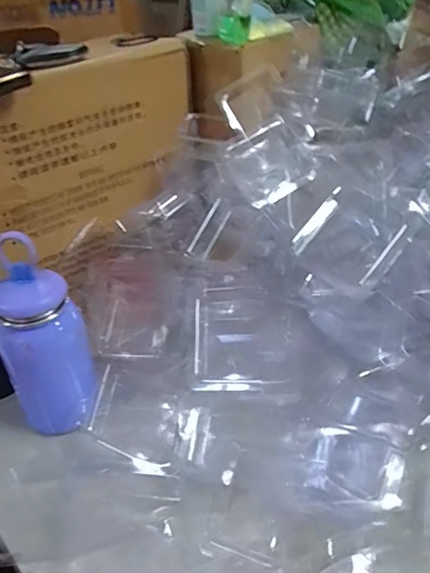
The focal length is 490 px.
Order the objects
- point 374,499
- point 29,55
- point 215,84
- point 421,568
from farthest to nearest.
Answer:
point 215,84, point 29,55, point 374,499, point 421,568

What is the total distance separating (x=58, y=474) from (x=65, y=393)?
71mm

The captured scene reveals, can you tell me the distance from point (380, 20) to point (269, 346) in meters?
0.397

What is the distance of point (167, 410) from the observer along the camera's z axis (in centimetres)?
45.9

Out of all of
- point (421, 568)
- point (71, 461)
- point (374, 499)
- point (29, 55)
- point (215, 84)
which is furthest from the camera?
point (215, 84)

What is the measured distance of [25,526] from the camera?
0.387 metres

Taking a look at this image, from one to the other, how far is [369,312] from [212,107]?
0.948 feet

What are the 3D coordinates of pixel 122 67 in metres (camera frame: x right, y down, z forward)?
(-0.096, -0.227, 0.516)

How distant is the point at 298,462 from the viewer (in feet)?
1.362

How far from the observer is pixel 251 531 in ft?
1.242

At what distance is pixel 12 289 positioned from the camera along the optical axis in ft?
1.287

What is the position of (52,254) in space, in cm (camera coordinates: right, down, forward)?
(-18.8, -3.6, 55.9)

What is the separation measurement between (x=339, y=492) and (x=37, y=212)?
402 mm

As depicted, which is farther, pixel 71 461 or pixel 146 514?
pixel 71 461

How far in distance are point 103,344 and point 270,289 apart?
0.167 metres

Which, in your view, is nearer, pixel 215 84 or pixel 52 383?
pixel 52 383

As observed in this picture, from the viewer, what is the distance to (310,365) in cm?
45.3

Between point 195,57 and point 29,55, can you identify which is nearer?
point 29,55

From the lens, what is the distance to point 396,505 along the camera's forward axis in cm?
38.9

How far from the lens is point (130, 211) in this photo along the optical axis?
0.579m

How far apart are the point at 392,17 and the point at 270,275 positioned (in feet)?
1.130

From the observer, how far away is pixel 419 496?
15.52 inches

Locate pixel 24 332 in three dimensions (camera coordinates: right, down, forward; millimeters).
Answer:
(-155, 37, 391)
